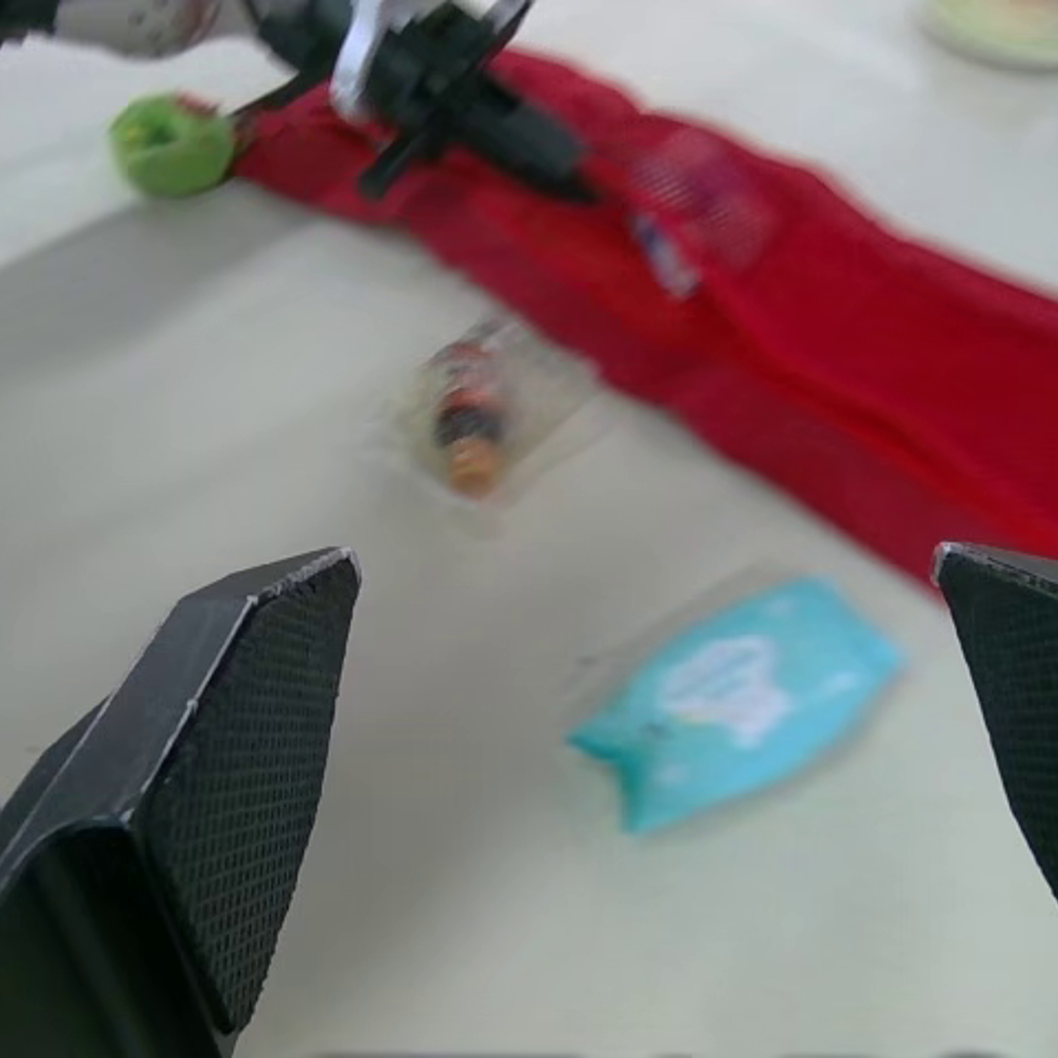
the green roll width, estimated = 0.058 meters
